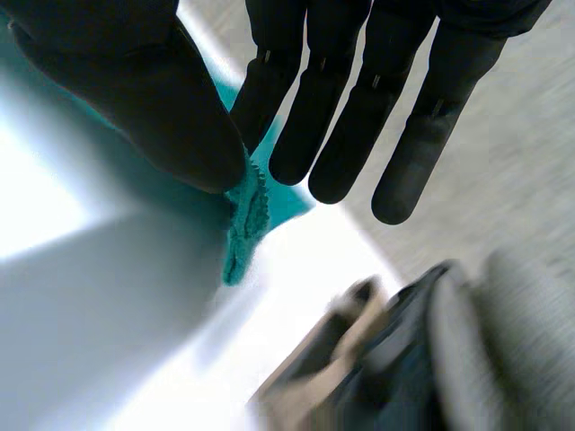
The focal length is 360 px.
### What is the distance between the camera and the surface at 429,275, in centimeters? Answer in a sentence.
From the viewpoint of this photo, the surface at 429,275 is 27.3 cm away.

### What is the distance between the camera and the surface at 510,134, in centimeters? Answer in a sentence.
From the viewpoint of this photo, the surface at 510,134 is 49.2 cm away.

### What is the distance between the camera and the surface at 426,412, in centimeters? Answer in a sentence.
From the viewpoint of this photo, the surface at 426,412 is 16.1 cm away.

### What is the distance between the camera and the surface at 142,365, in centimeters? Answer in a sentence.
From the viewpoint of this photo, the surface at 142,365 is 18.1 cm away.

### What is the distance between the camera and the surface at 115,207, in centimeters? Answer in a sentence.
From the viewpoint of this photo, the surface at 115,207 is 22.6 cm away.

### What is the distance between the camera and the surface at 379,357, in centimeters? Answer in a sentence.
From the viewpoint of this photo, the surface at 379,357 is 19.3 cm away.

